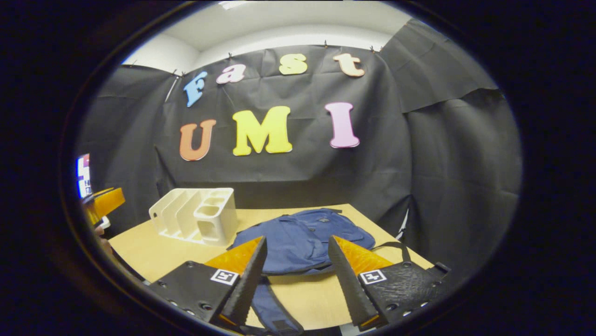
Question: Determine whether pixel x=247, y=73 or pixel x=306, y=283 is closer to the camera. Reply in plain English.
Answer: Pixel x=306, y=283 is closer.

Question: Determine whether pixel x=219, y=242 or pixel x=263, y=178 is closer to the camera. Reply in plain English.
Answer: Pixel x=219, y=242 is closer.

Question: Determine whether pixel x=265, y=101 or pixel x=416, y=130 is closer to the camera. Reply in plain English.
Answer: Pixel x=416, y=130 is closer.

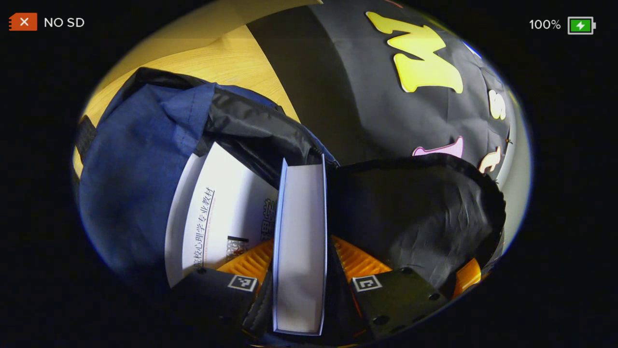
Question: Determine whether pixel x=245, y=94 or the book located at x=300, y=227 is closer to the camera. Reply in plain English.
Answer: The book located at x=300, y=227 is closer.

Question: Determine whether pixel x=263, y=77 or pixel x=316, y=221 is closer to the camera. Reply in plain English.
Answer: Pixel x=316, y=221 is closer.

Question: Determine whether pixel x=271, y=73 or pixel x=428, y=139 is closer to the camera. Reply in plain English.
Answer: Pixel x=271, y=73 is closer.

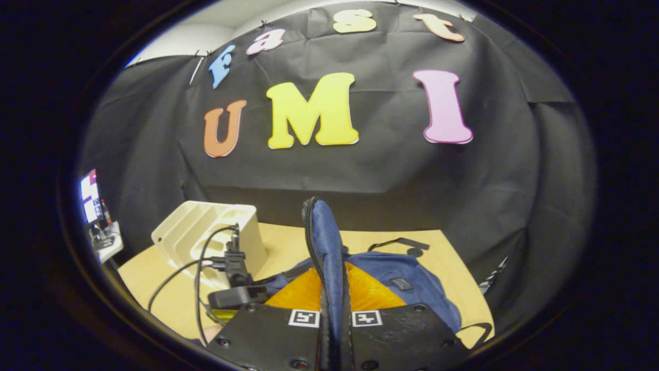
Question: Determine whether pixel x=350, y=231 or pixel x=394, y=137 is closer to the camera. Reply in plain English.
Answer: Pixel x=394, y=137 is closer.

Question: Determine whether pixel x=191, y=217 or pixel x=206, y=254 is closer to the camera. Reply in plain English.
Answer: Pixel x=206, y=254 is closer.

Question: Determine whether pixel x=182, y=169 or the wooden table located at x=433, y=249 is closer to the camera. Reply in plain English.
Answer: The wooden table located at x=433, y=249 is closer.

